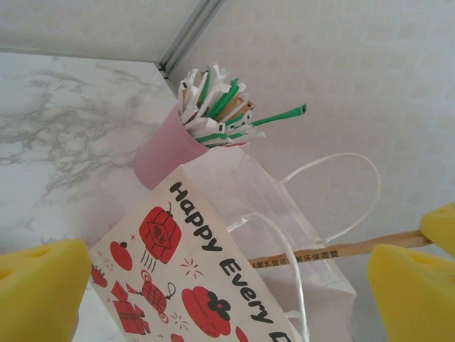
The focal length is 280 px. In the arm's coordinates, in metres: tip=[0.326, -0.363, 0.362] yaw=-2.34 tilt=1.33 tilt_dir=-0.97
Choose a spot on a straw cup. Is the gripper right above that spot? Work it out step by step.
Straw cup: pixel (167, 149)
Where the gripper would land: below the image
Offset right in the image ≈ 0.059 m
Offset up in the image ≈ 0.288 m
Image right, in the arm's axes = (cos(yaw), sin(yaw)) = (cos(-2.34), sin(-2.34)) = (-0.696, -0.718)
Image up, in the arm's axes = (-sin(yaw), cos(yaw)) = (0.718, -0.696)
Move = offset right * image right + offset up * image up = 0.059 * (-0.696, -0.718) + 0.288 * (0.718, -0.696) = (0.166, -0.243) m
New position = tip + move = (0.326, -0.363) + (0.166, -0.243) = (0.492, -0.606) m
Distance to move = sqrt(0.166^2 + (-0.243)^2) = 0.294 m
Lined up (within 0.02 m)? 0.294 >= 0.02, so no
